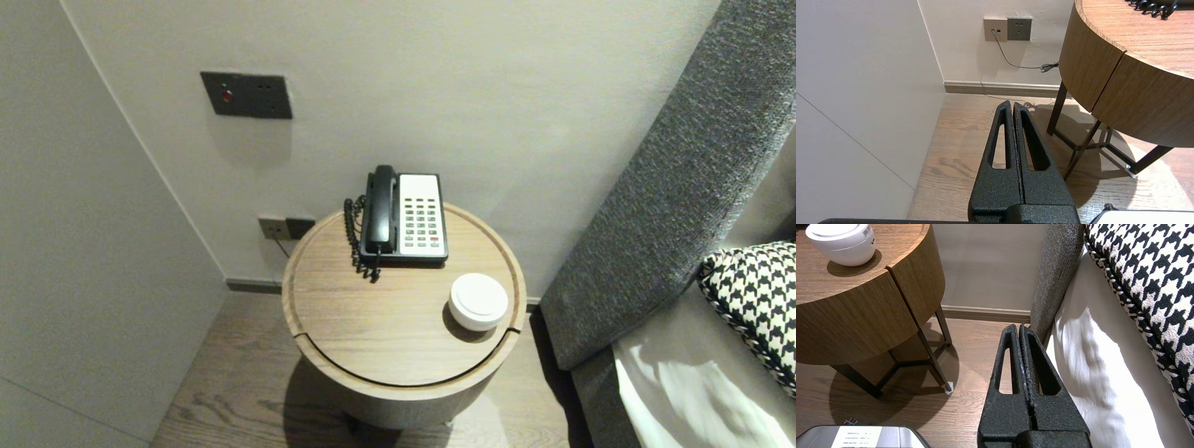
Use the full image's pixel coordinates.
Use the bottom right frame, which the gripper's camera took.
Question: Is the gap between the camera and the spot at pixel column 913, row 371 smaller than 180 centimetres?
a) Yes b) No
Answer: a

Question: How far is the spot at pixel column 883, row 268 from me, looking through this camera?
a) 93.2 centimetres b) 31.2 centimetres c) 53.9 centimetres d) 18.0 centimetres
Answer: b

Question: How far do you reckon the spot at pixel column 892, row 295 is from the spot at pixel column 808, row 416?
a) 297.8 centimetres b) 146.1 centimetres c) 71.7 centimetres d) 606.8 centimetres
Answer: c

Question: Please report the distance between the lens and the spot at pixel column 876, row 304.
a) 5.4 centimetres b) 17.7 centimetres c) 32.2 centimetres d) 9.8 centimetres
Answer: c

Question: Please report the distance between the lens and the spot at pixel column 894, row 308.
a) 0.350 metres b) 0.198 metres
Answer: a

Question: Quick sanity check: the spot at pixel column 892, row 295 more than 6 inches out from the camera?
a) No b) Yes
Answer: b

